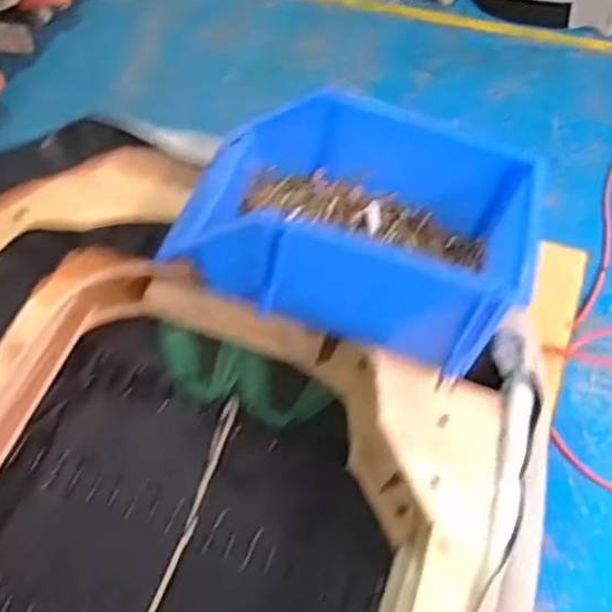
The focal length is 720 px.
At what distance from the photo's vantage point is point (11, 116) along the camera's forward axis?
7.813 ft

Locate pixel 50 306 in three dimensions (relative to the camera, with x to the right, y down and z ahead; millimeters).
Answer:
(-249, 1, 695)

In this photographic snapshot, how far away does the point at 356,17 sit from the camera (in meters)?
2.612

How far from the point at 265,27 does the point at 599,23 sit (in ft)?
3.736

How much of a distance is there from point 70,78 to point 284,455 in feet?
6.931

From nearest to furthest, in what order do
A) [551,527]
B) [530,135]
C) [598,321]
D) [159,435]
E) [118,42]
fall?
1. [159,435]
2. [551,527]
3. [598,321]
4. [530,135]
5. [118,42]

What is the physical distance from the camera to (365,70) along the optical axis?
2388mm

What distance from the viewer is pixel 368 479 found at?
2.488 feet

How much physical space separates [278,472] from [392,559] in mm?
146

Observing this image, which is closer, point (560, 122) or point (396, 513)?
point (396, 513)

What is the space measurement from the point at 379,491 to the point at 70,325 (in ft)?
1.208

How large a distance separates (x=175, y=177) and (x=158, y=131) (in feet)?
5.615

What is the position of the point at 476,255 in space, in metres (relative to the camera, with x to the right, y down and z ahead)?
(0.183, -0.054, 0.768)

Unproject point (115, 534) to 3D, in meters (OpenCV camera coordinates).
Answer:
(-0.189, 0.227, 0.709)

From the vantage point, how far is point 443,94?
2156 mm

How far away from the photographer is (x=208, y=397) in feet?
2.607

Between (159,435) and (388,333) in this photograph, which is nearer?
(388,333)

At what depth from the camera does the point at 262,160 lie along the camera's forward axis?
0.771 meters

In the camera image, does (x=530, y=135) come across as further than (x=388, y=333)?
Yes

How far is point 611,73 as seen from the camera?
7.561 feet

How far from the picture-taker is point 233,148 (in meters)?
0.754

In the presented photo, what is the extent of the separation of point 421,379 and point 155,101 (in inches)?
83.13

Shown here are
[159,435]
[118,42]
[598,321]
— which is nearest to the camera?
[159,435]
